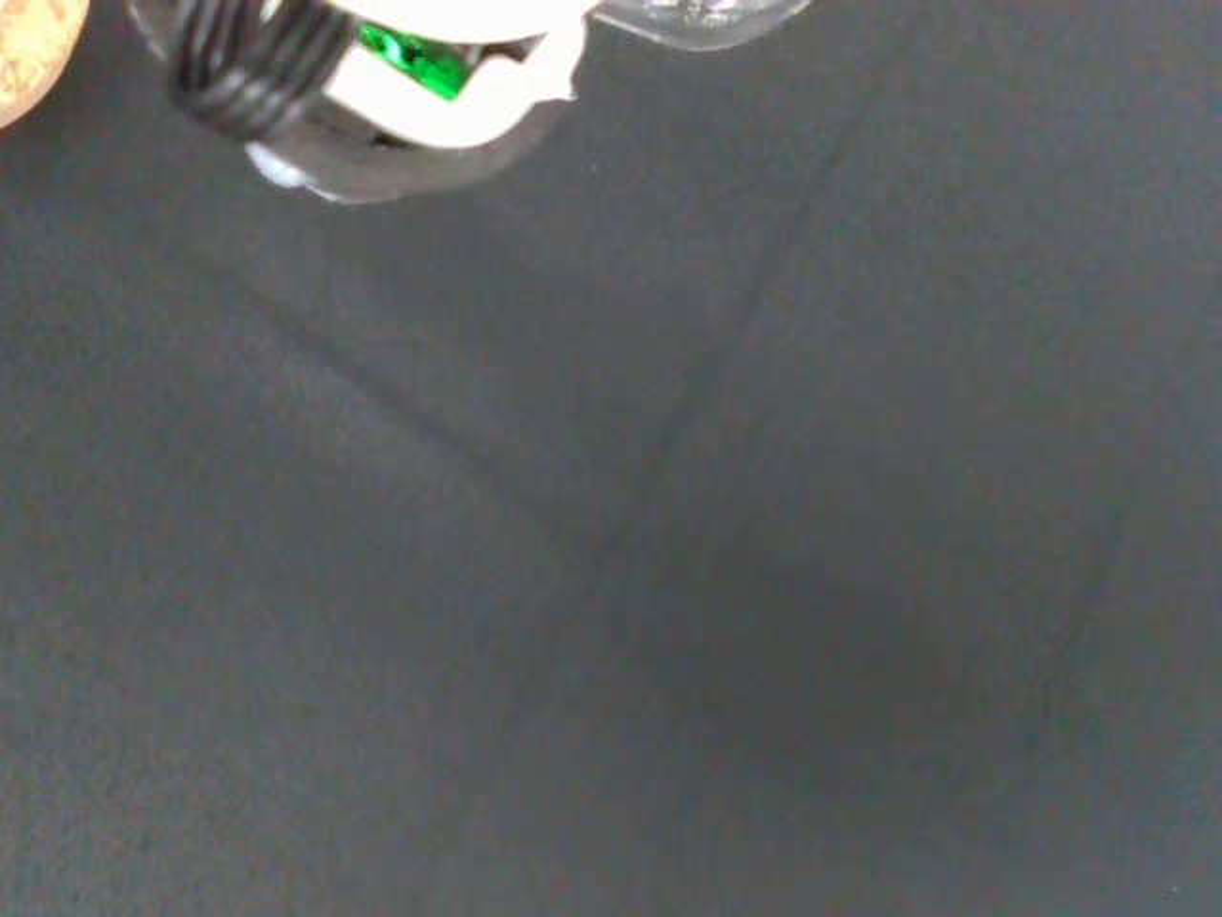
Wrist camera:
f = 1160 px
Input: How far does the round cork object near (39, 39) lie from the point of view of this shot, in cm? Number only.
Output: 25.6
